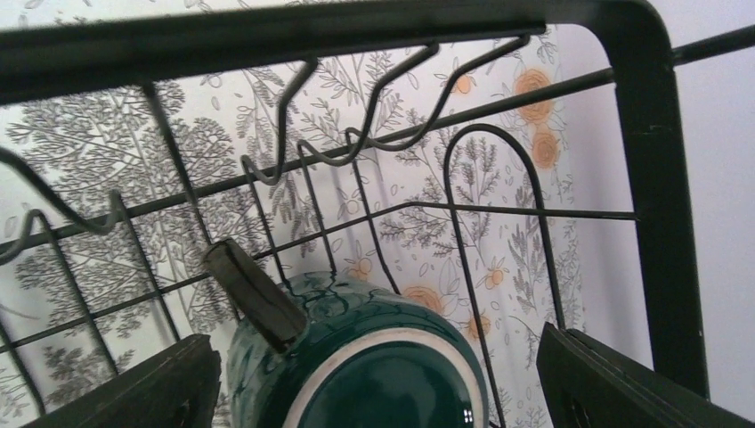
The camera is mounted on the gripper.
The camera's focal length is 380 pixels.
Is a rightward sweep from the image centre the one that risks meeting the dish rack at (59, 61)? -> no
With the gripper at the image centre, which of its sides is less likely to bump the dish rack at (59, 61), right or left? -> right
